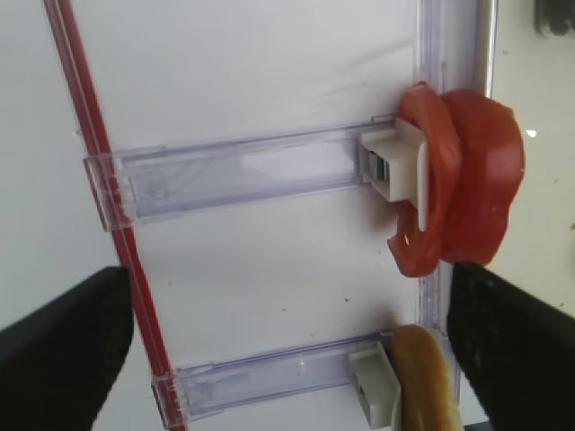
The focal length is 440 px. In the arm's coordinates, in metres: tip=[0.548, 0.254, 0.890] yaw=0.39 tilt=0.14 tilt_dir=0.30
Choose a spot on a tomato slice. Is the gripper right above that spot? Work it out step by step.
Tomato slice: at (486, 126)
Going straight down, the gripper lands at: (257, 165)
Error right in the image: about 0.087 m
Error up in the image: about 0.030 m
Image right, in the arm's axes = (cos(yaw), sin(yaw)) = (cos(0.39), sin(0.39)) = (0.925, 0.380)
Image up, in the arm's axes = (-sin(yaw), cos(yaw)) = (-0.380, 0.925)
Move = error right * image right + error up * image up = 0.087 * (0.925, 0.380) + 0.030 * (-0.380, 0.925) = (0.069, 0.061) m
New position = tip + move = (0.548, 0.254) + (0.069, 0.061) = (0.617, 0.315) m
Distance to move = sqrt(0.069^2 + 0.061^2) = 0.092 m
Lined up (within 0.02 m)? 0.092 >= 0.02, so no
